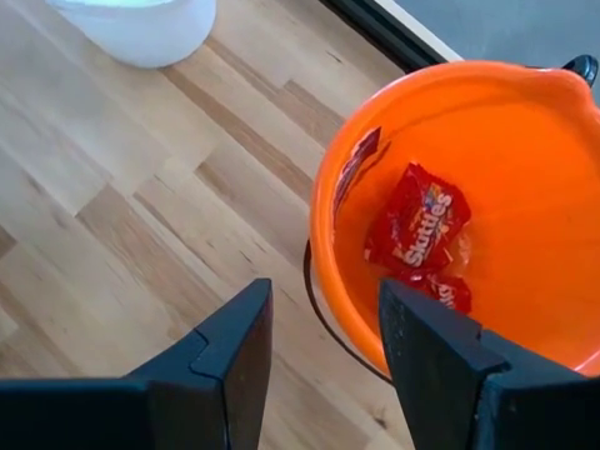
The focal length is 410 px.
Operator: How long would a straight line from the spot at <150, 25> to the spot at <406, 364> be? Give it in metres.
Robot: 0.273
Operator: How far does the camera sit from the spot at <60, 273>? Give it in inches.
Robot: 12.3
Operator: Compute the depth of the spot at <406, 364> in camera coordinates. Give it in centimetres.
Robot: 8.6
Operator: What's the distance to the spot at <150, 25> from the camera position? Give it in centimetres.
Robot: 26.8
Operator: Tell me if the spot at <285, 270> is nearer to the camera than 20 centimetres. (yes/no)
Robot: no
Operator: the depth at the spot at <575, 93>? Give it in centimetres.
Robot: 19.7
